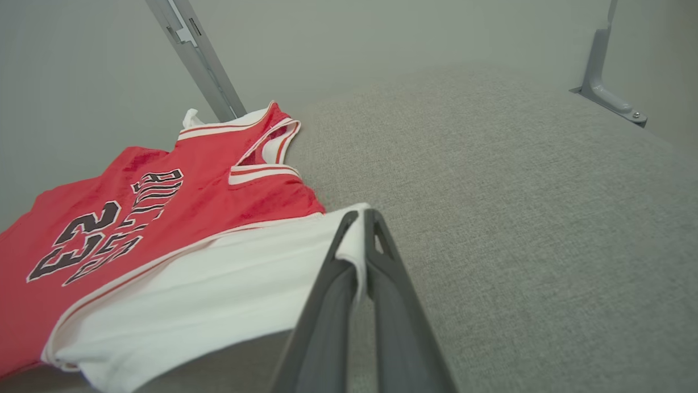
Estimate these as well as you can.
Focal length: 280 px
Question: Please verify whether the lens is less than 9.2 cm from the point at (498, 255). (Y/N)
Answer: N.

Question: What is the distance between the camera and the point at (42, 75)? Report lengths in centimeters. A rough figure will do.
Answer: 60 cm.

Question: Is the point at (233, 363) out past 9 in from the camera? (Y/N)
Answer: N.

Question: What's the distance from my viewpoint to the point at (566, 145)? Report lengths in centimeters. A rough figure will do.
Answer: 22 cm.

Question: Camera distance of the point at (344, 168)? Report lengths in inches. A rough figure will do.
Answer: 10 in.

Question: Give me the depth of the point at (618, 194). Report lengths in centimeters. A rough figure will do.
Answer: 18 cm.

